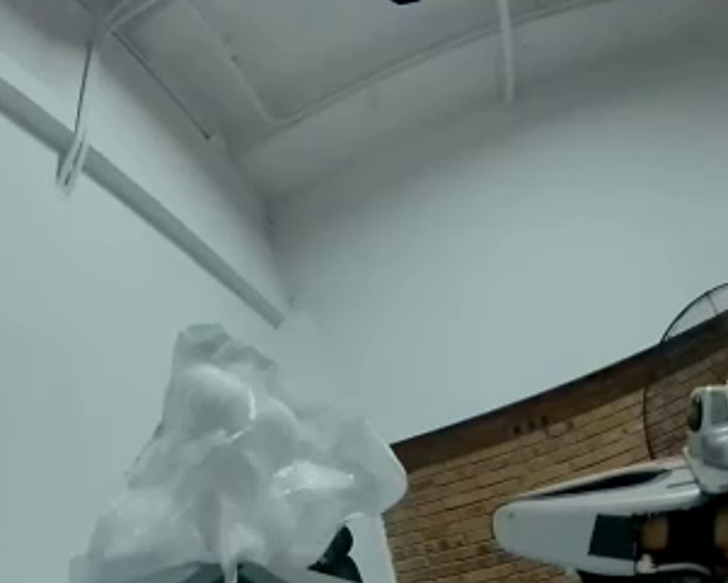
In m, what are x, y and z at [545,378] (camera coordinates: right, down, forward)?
(0.839, 0.354, 1.667)

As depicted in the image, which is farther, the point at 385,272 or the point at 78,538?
the point at 385,272

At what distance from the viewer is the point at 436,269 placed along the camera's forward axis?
1990 millimetres

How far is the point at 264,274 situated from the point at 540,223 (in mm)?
1435

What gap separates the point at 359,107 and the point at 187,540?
2426 millimetres

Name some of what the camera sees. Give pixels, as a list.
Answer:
- wrapping [240,468]

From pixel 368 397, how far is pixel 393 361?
0.704 feet

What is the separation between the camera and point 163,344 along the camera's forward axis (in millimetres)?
809

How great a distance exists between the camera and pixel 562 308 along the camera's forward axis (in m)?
1.785

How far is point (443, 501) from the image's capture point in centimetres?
159.9

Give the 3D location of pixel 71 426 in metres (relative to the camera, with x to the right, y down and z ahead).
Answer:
(-0.470, 0.205, 0.433)

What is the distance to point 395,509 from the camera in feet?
5.321

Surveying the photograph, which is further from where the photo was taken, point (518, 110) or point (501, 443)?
point (518, 110)

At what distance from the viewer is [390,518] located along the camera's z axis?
1603 millimetres

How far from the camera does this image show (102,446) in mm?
479

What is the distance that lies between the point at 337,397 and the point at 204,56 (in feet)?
6.242

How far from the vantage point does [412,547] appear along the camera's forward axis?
1521 mm

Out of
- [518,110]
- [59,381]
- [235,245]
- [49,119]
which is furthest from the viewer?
[518,110]
